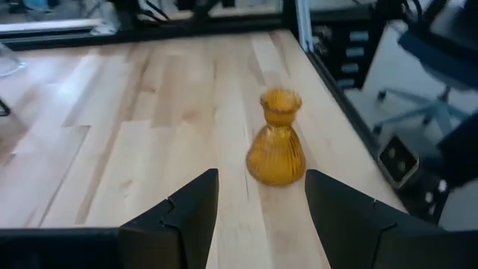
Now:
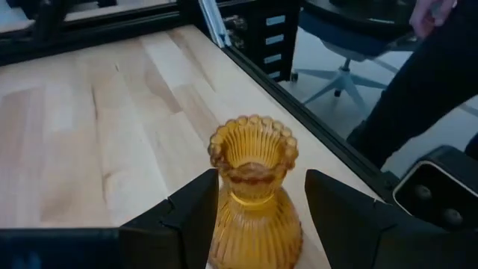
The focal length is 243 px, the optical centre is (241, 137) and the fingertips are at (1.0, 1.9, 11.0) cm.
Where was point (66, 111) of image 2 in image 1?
[198, 71]
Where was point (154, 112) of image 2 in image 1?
[248, 82]
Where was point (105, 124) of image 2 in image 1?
[219, 83]
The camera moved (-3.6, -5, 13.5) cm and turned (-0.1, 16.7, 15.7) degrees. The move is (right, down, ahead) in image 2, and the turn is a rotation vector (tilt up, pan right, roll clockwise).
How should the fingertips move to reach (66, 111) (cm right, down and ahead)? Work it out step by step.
Same point in image 1: (198, 71)
Lens distortion: small, but the shift is too small to rely on once the turn is undone
Depth ~ 27.0 cm
Right of the camera ~ -19.7 cm
Down from the camera ~ -2.9 cm
From the fingertips = (right, down, depth) - fingertips = (-19.7, -2.9, 27.0) - (1.0, 1.9, 11.0) = (-20.7, -4.8, 16.0) cm
Between the fingers? no
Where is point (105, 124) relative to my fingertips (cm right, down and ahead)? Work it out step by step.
Same point in image 1: (219, 83)
Lens distortion: small
Corrected for the turn = (219, 83) rotated by (0.1, -16.7, -15.7) degrees = (129, 97)
Disparity in y = 97 - 124 = -27 px
Pixels from centre = 97 - 137 = -40 px
Depth = (focal length * move down - pixels from centre * move ahead) / disparity = (243 * (-5) - (-40) * 13.5) / (-27) = (-1215 - (-540)) / (-27) = -675 / (-27) = 25.0 cm
Right of the camera = (x - centre x) * depth / focal length = (105 - 241) * 25.0 / 243 = -14.0 cm
Down from the camera = (y - centre y) * depth / focal length = (124 - 137) * 25.0 / 243 = -1.3 cm
From the fingertips = (right, down, depth) - fingertips = (-14.0, -1.3, 25.0) - (1.0, 1.9, 11.0) = (-15.0, -3.2, 14.0) cm
Between the fingers? no
